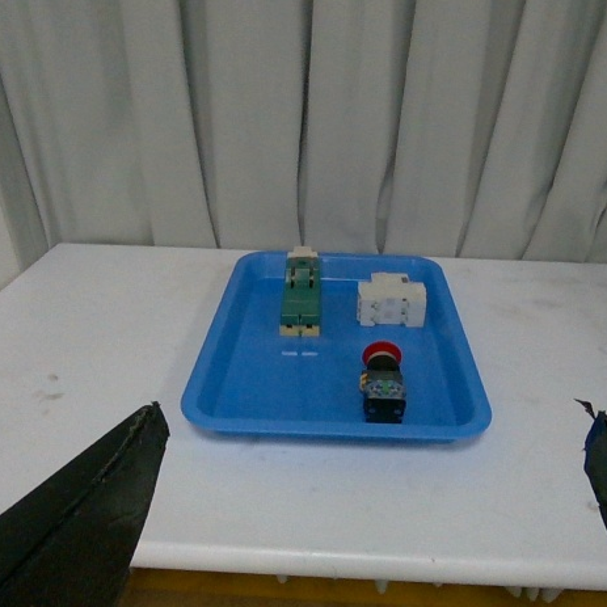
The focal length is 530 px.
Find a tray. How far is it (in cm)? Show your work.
Position in the image: (257, 384)
Edge pixels: (206, 339), (471, 352)
Apparent span = √((471 - 206)² + (352 - 339)²) = 265 px
Real span ≈ 25.9 cm
Depth = focal length × real span / apparent span = 530 × 25.9 / 265 = 51.8 cm
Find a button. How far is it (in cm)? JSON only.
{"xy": [384, 382], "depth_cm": 46.4}
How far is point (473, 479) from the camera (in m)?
0.42
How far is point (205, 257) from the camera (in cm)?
74.2
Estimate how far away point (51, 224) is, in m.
0.75
